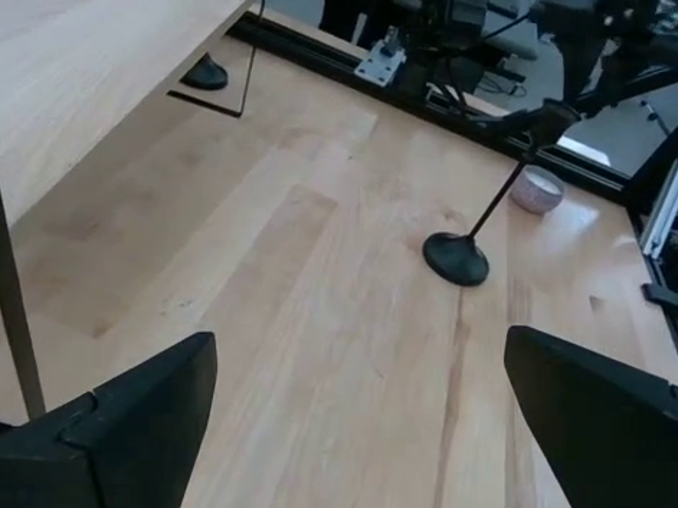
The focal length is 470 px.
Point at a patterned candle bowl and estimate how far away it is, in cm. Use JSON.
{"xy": [536, 193], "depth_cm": 56.6}
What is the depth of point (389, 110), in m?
0.668
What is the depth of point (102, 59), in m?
0.256
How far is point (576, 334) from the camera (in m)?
0.438
